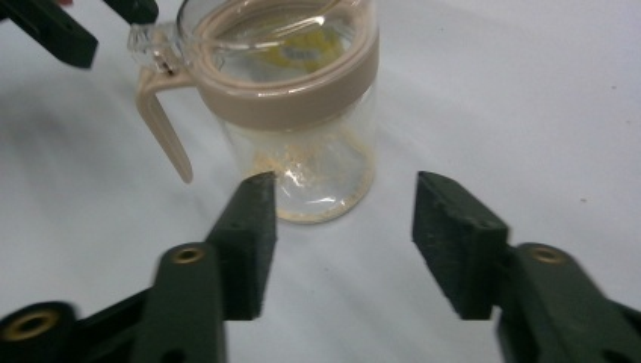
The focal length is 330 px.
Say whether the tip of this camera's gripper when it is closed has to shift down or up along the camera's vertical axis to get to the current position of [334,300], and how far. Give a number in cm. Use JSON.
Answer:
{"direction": "down", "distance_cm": 4.8}

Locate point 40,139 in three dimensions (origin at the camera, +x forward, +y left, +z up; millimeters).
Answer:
(262, 225, 34)

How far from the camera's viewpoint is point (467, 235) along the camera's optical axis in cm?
7.4

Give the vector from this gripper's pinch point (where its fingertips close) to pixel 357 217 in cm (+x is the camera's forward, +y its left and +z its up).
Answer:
(6.9, -1.2, -1.1)

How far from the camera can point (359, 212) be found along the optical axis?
183 millimetres

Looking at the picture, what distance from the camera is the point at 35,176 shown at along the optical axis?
0.238m

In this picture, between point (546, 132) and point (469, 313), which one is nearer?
point (469, 313)

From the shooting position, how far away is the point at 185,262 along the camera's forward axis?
0.066m

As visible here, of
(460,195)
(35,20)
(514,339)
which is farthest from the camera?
(35,20)

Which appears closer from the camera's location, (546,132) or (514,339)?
(514,339)

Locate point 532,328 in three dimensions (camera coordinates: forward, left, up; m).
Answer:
(0.058, -0.038, -0.026)

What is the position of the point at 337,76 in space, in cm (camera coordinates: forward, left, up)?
(12.8, -0.7, 4.1)

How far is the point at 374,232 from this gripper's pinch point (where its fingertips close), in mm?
68

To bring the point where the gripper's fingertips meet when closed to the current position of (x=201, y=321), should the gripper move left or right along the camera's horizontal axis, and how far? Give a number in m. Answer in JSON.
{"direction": "left", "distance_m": 0.028}

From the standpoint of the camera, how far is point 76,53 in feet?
0.515

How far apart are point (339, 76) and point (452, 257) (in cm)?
8.0

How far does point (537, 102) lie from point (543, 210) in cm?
8.6

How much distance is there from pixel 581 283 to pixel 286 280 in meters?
0.127

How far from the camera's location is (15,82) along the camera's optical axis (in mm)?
318

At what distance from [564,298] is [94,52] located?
0.205 meters

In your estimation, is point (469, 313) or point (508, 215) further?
point (508, 215)

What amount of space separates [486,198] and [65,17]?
230 millimetres

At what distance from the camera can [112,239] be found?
7.69 inches

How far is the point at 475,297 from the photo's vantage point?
7.7cm

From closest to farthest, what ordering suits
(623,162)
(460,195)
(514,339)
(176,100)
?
1. (514,339)
2. (460,195)
3. (623,162)
4. (176,100)

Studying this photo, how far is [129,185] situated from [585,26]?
35.9 cm

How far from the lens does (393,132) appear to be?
8.52 inches
